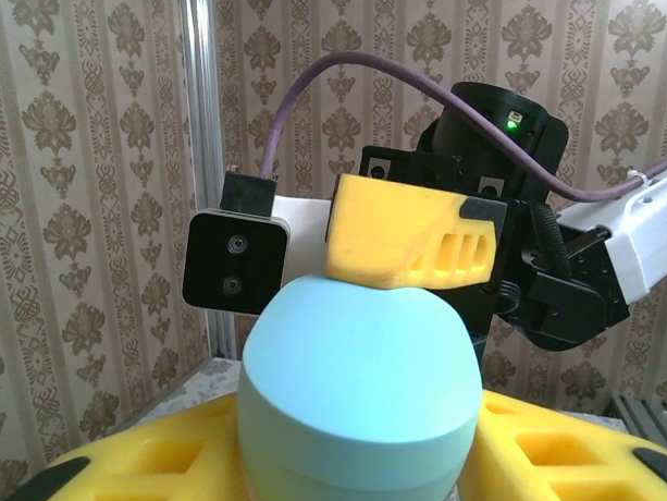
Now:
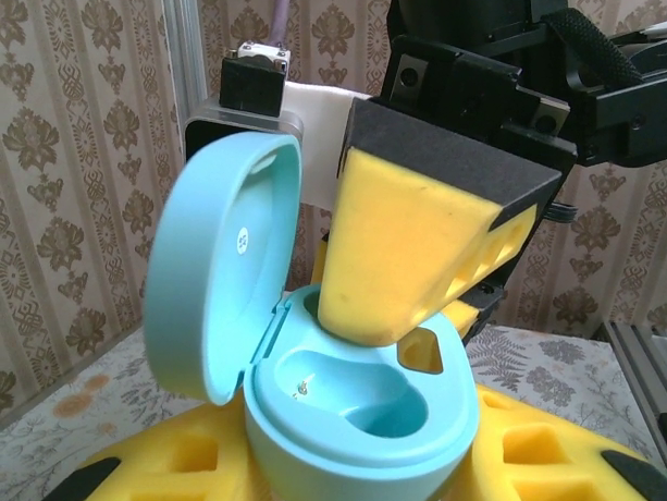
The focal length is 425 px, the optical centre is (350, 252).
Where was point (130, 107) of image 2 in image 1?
[154, 198]
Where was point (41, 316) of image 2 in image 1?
[59, 401]
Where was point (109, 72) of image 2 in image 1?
[139, 168]
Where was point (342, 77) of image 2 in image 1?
[350, 168]
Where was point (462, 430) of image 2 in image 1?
moved
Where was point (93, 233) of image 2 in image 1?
[113, 316]
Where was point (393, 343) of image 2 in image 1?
moved
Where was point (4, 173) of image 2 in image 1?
[41, 264]
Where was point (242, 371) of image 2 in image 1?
moved
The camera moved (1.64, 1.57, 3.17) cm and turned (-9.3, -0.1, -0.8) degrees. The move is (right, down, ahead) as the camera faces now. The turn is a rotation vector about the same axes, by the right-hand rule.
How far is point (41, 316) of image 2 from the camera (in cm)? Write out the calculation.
Same point in image 1: (59, 401)
Lens distortion: small
With the camera's turn undone = (59, 401) rotated by (9.3, 0.1, 0.8) degrees = (70, 323)
Disparity in x = 70 - 41 = 29 px
Pixels from centre = 70 - 350 = -280 px
Depth = (focal length * move right - pixels from centre * move ahead) / disparity = (425 * 1.64 - (-280) * 3.17) / 29 = (697 - (-887.6)) / 29 = 1584.6 / 29 = 54.6 cm
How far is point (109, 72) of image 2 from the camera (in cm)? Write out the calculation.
Same point in image 1: (139, 168)
Lens distortion: small
With the camera's turn undone = (139, 168) rotated by (9.3, 0.1, 0.8) degrees = (132, 90)
Disparity in x = 132 - 109 = 23 px
Pixels from centre = 132 - 350 = -218 px
Depth = (focal length * move right - pixels from centre * move ahead) / disparity = (425 * 1.64 - (-218) * 3.17) / 23 = (697 - (-691.06)) / 23 = 1388.06 / 23 = 60.4 cm
